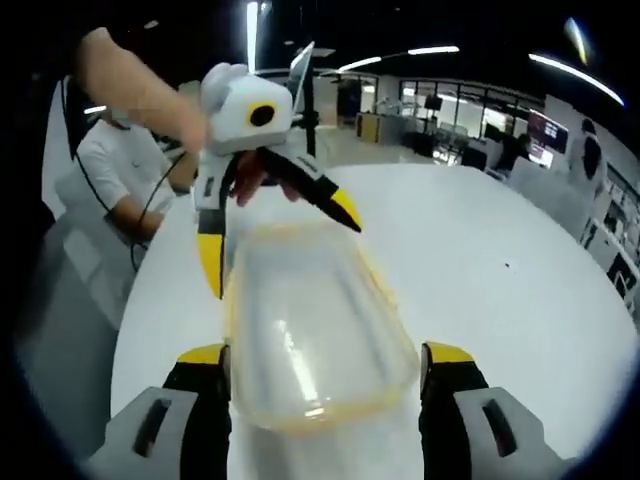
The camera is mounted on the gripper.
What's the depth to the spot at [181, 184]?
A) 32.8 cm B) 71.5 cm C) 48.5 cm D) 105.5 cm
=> B
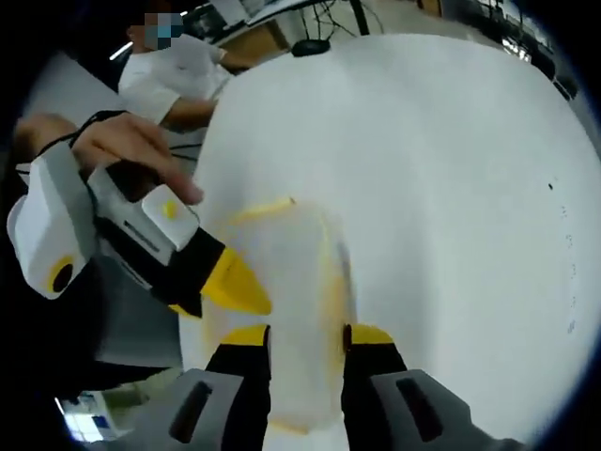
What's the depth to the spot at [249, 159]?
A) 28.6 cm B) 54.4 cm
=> A
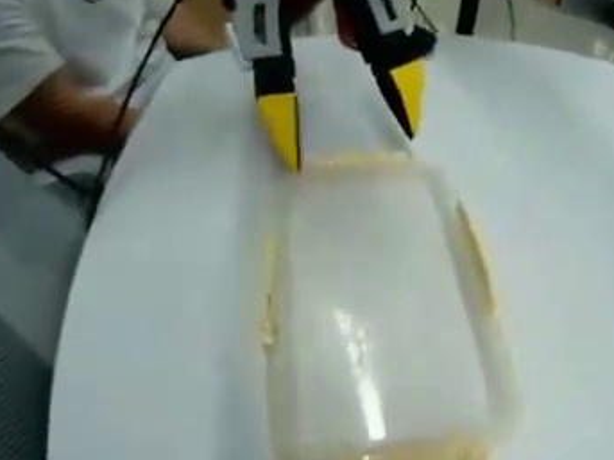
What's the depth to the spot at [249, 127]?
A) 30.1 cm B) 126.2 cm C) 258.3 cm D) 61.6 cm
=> A
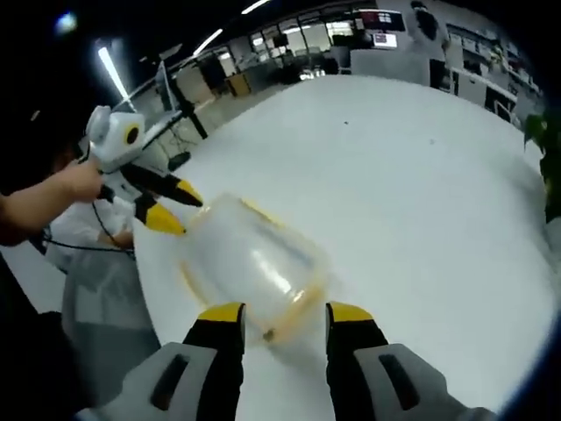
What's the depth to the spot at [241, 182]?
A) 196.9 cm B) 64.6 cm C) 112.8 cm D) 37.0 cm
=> D
